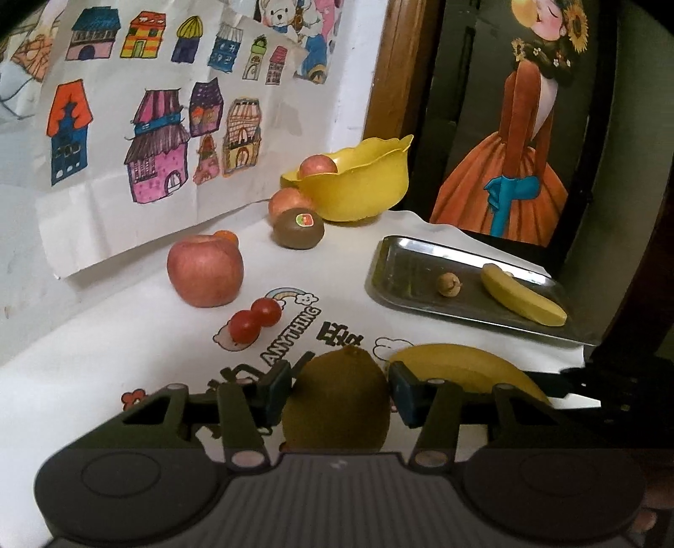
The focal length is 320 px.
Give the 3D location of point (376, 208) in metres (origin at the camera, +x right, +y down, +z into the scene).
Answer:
(0.056, -0.130, 0.464)

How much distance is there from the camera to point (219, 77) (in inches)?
10.63

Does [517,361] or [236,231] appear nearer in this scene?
[517,361]

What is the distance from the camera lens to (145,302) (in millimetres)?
248

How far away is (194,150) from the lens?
0.941ft

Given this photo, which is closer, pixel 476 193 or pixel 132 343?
pixel 132 343

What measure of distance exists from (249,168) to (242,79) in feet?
0.424

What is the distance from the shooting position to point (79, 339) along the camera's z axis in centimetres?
18.7

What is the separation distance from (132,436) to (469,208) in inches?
40.34

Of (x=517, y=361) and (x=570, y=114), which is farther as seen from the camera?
(x=570, y=114)

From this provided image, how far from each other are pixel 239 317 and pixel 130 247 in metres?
0.135

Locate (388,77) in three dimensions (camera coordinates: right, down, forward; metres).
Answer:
(0.101, -0.448, 0.530)

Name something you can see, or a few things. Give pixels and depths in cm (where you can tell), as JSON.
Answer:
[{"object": "white wall", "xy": [25, 219]}, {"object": "stickered kiwi", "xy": [298, 229], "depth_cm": 37.3}, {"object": "yellow bowl", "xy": [358, 186], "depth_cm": 42.4}, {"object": "white tabletop", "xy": [105, 350], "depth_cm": 19.0}, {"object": "orange dress", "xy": [514, 169], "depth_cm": 85.8}, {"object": "apple", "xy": [205, 270], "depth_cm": 23.7}]

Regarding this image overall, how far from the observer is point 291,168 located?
1.690 feet

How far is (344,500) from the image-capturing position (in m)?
0.047

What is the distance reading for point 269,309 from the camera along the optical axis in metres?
0.250

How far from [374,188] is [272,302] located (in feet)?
0.861

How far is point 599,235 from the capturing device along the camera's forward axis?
106.2cm
